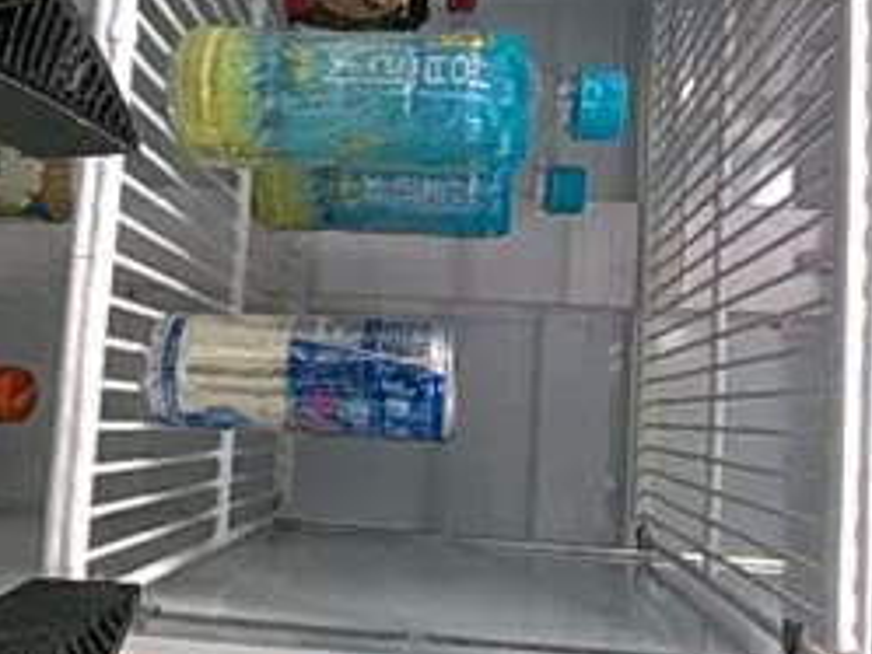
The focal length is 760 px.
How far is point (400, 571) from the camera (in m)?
0.463
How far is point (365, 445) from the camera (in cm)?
62.2
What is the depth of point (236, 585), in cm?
38.8
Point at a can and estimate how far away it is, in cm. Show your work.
Position in the image: (309, 375)
Endpoints: (149, 367), (453, 383)
Span in pixels = sqrt((453 - 149)**2 + (383 - 367)**2) = 304 px
True span ~ 13.2 cm
Depth = focal length * true span / span in pixels = 760 * 13.2 / 304 = 33.0 cm
